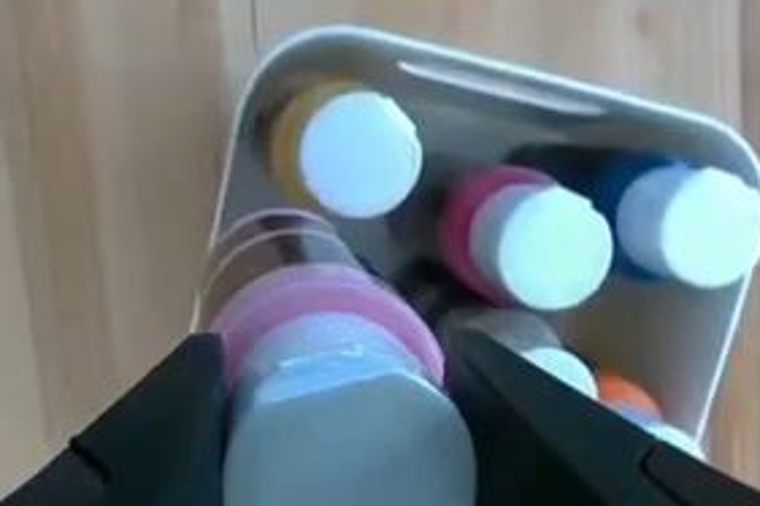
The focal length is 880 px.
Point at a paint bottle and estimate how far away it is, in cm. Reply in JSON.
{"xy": [688, 209], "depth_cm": 19.8}
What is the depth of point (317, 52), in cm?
21.0
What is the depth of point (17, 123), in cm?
28.1
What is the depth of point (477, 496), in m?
0.091
